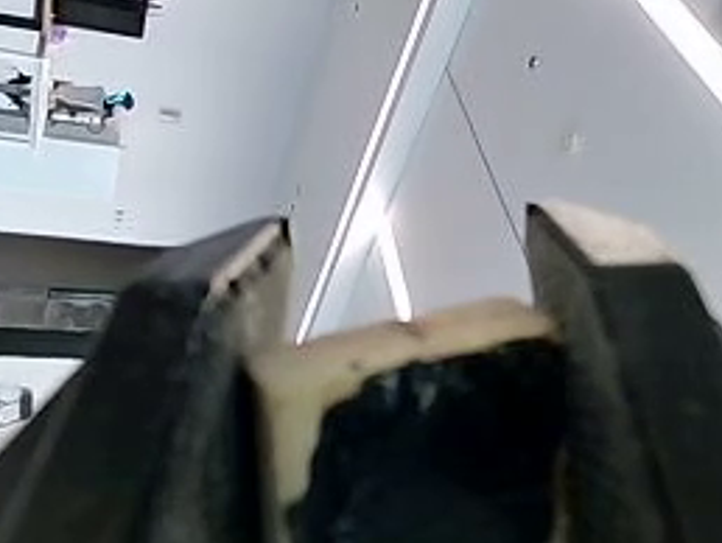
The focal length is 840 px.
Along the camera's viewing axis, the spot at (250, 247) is 0.084 meters out.
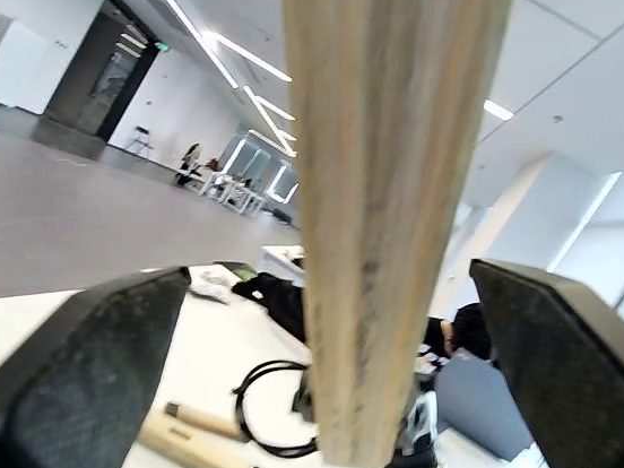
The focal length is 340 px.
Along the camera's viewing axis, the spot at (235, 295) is 0.980 meters out.
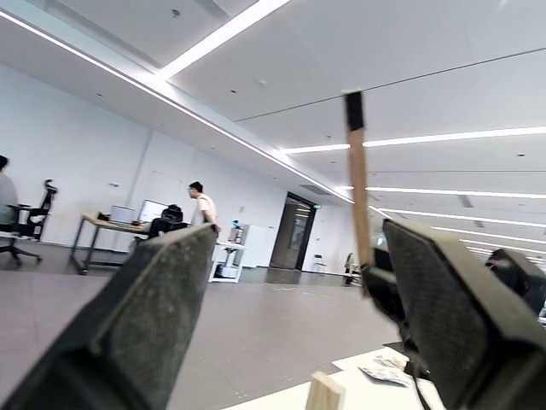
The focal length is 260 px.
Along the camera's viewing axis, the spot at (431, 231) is 0.074 meters out.
